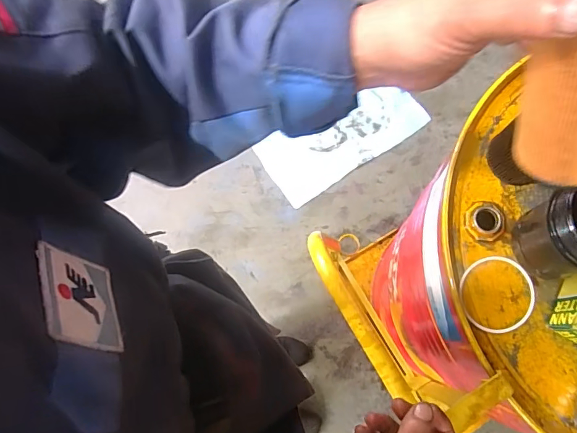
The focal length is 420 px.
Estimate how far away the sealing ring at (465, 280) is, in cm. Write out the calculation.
Endpoints: (497, 255), (497, 334)
Real size ≈ 9.0 cm
Apparent size = 334 − 255 = 79 px
Depth = focal length × real size ÷ apparent size = 420 × 9.0 ÷ 79 = 47.8 cm
